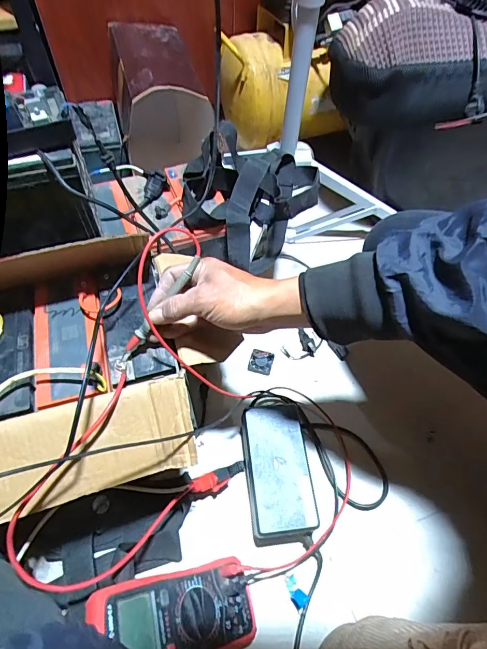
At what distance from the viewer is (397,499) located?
21.37 inches

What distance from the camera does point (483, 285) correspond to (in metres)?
0.284

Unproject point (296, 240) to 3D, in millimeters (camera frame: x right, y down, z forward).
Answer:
(112, -178, 814)

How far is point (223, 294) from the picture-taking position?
1.228 ft

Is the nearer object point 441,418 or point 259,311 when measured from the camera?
point 259,311

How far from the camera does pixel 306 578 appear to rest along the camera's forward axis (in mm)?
483

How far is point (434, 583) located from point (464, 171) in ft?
2.225

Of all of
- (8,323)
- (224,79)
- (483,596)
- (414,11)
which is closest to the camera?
(8,323)

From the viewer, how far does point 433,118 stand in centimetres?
61.3

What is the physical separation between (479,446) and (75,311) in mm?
602

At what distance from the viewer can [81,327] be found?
45.5cm

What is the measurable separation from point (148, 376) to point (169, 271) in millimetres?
117

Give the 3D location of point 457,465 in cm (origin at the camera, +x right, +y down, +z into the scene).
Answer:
(32.1, 21.1, 57.7)

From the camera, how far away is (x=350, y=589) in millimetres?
486

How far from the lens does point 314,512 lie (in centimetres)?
47.8

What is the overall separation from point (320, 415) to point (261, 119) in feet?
1.886

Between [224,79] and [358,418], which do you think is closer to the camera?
[358,418]

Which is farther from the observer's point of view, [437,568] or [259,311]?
[437,568]

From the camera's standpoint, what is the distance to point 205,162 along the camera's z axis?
0.634 metres

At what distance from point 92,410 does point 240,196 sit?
15.19 inches

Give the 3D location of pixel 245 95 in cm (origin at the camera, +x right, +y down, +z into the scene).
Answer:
(0.4, -43.8, 73.6)

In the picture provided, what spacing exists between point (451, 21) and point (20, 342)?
74.6 cm

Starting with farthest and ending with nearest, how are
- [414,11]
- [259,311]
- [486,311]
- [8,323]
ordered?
[414,11] → [8,323] → [259,311] → [486,311]
